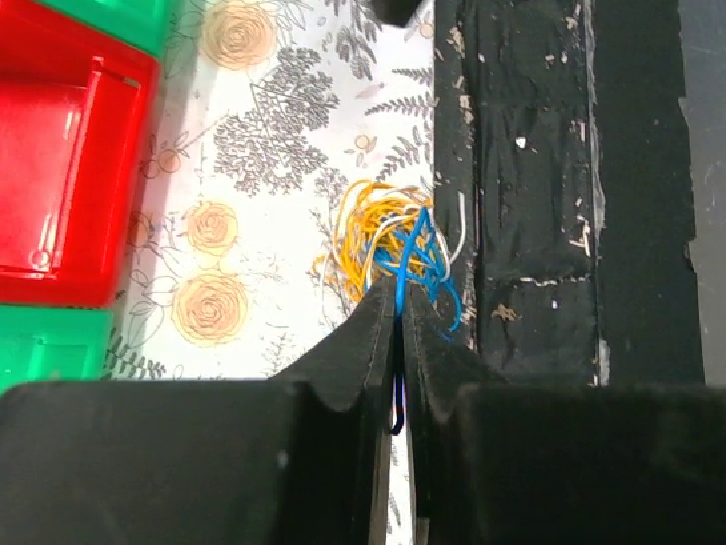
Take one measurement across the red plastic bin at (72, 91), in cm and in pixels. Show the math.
True span: about 12.1 cm
Edges: (73, 20), (73, 305)
Apparent span = 305 - 20 = 285 px
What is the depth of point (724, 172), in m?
0.289
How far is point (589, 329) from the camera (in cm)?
27.8
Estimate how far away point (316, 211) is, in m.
0.274
